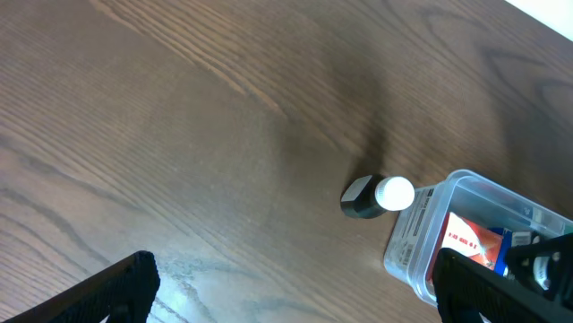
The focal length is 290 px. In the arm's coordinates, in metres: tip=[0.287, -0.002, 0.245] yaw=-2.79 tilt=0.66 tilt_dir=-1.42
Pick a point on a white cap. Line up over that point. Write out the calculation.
White cap: at (395, 188)
Going straight down, the gripper lands at: (254, 229)
Offset right in the picture ≈ 0.117 m
Offset up in the picture ≈ 0.040 m
Picture right, in the arm's axes = (cos(yaw), sin(yaw)) = (cos(-2.79), sin(-2.79)) = (-0.939, -0.344)
Picture up, in the arm's axes = (-sin(yaw), cos(yaw)) = (0.344, -0.939)
Move = offset right * picture right + offset up * picture up = 0.117 * (-0.939, -0.344) + 0.040 * (0.344, -0.939) = (-0.096, -0.078) m
Goal = tip + move = (0.287, -0.002) + (-0.096, -0.078) = (0.191, -0.080) m
Length of the move = sqrt((-0.096)^2 + (-0.078)^2) = 0.124 m
Already lined up (within 0.02 m)? 0.124 >= 0.02, so no
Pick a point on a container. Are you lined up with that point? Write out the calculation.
Container: at (468, 196)
Going straight down, the gripper lands at: (254, 229)
Offset right in the picture ≈ 0.228 m
Offset up in the picture ≈ 0.039 m
Picture right, in the arm's axes = (cos(yaw), sin(yaw)) = (cos(-2.79), sin(-2.79)) = (-0.939, -0.344)
Picture up, in the arm's axes = (-sin(yaw), cos(yaw)) = (0.344, -0.939)
Move = offset right * picture right + offset up * picture up = 0.228 * (-0.939, -0.344) + 0.039 * (0.344, -0.939) = (-0.201, -0.115) m
Goal = tip + move = (0.287, -0.002) + (-0.201, -0.115) = (0.086, -0.117) m
Length of the move = sqrt((-0.201)^2 + (-0.115)^2) = 0.232 m
Lined up (within 0.02 m)? 0.232 >= 0.02, so no
